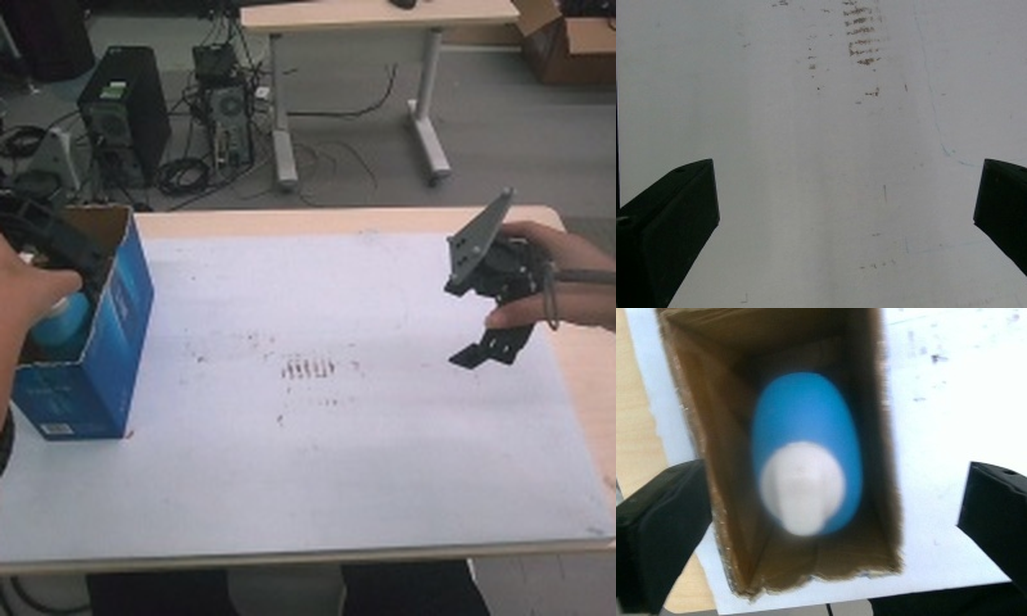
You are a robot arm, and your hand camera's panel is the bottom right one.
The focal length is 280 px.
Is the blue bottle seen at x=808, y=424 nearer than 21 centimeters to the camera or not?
yes
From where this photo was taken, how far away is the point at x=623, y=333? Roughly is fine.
29 centimeters
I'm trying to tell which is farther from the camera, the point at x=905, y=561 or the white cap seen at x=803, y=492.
the point at x=905, y=561
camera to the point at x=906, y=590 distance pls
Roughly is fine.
33 centimeters
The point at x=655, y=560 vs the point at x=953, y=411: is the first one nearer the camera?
yes
